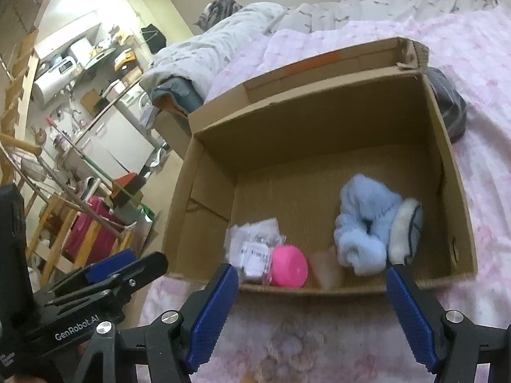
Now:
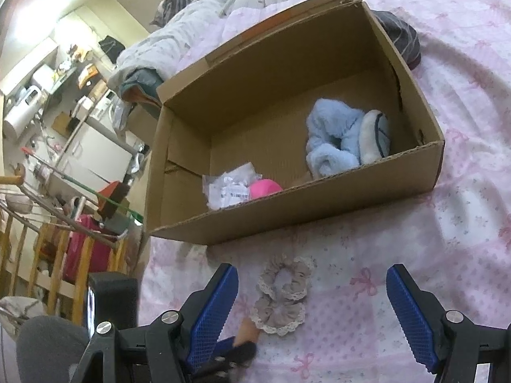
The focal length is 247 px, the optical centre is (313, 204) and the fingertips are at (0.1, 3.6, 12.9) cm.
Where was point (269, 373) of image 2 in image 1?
out of view
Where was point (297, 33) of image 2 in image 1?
[347, 93]
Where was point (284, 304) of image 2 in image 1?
[288, 369]
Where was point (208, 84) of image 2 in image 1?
[244, 125]
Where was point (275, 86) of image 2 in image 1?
[313, 141]
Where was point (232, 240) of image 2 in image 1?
[244, 293]
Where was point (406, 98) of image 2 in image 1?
[448, 198]
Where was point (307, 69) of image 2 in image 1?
[350, 131]
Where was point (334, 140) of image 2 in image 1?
[365, 221]
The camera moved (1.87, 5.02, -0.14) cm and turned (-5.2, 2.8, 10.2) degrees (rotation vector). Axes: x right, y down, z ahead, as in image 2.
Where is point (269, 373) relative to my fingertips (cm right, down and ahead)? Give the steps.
Same point in image 1: out of view, so can't triangulate
Depth: about 17.8 cm
Right of the camera: about -3.9 cm
Down from the camera: about 14.9 cm
Offset = (right, down, depth) - fingertips = (-3.9, 14.9, 17.8) - (0.1, 3.6, 12.9) = (-4.0, 11.3, 4.9) cm
Between the fingers? no
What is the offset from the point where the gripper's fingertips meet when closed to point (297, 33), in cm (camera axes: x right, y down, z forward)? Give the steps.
Same point in image 1: (347, 93)
Lens distortion: too large to triangulate
Depth: about 21.5 cm
Right of the camera: about -1.7 cm
Down from the camera: about -17.9 cm
Offset = (right, down, depth) - fingertips = (-1.7, -17.9, 21.5) - (0.1, 3.6, 12.9) = (-1.8, -21.5, 8.6) cm
Between the fingers? no
